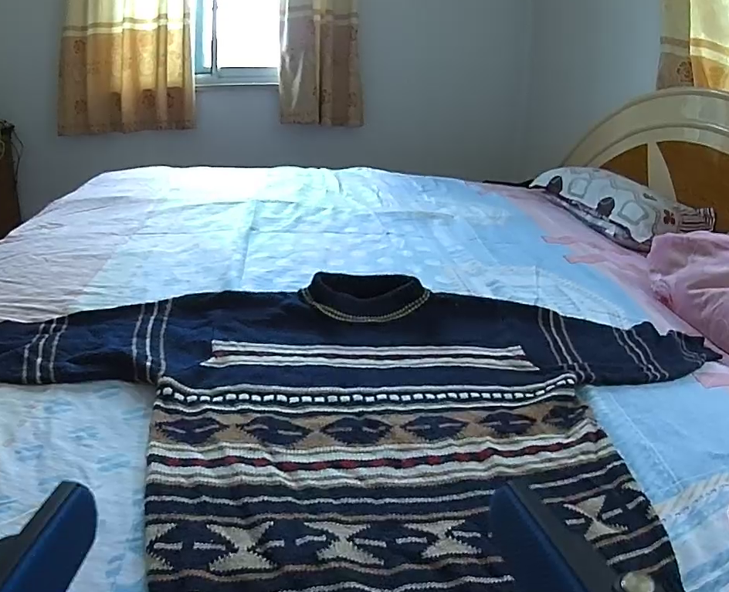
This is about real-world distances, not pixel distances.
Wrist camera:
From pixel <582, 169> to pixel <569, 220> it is 0.9 feet.
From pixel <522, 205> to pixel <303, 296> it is 3.3 feet.
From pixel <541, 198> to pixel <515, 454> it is 4.5 feet.
